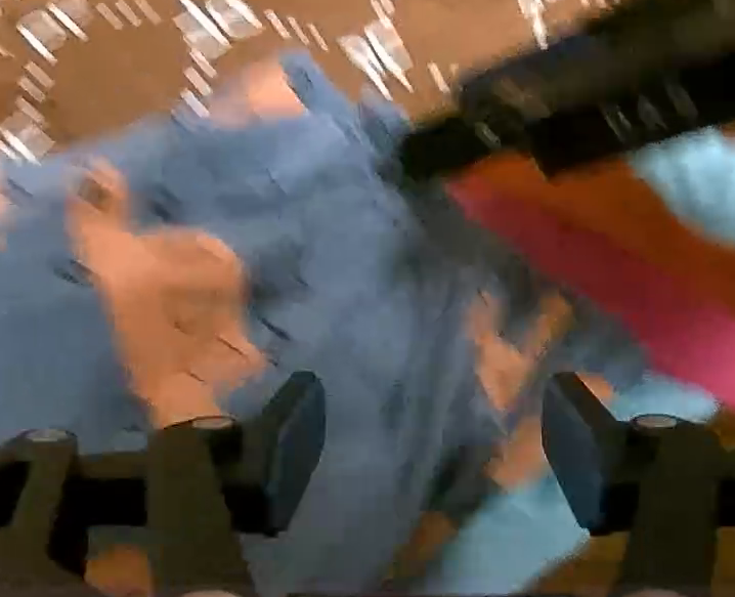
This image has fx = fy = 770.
Looking through the camera, the spot at pixel (383, 300) is about 21.0 cm away.
Along the camera's viewing axis, the spot at pixel (263, 300) is 20.6 cm out.
The range from the camera to the spot at pixel (400, 67) is 31.0 cm.
In camera coordinates, the spot at pixel (189, 529) has a depth of 7.7 cm.
